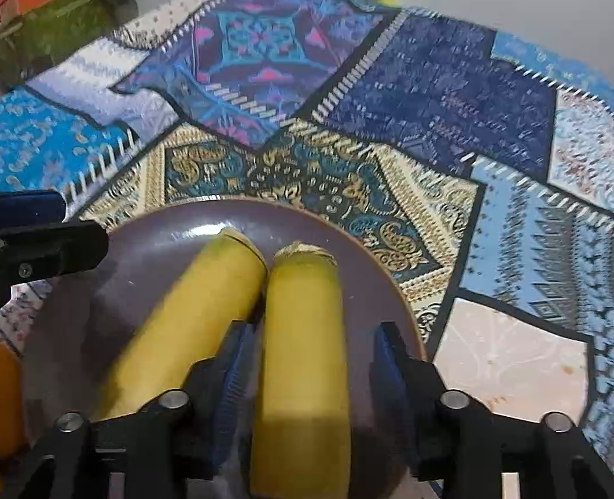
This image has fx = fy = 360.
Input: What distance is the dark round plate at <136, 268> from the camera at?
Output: 18.2 centimeters
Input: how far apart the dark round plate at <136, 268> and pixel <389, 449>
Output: 15.6 centimeters
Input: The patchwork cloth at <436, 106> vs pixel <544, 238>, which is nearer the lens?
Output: Pixel <544, 238>
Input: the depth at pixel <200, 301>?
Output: 14.1 centimeters
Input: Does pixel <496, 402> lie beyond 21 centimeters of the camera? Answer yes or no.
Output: No
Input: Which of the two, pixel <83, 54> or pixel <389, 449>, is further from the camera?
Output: Pixel <83, 54>
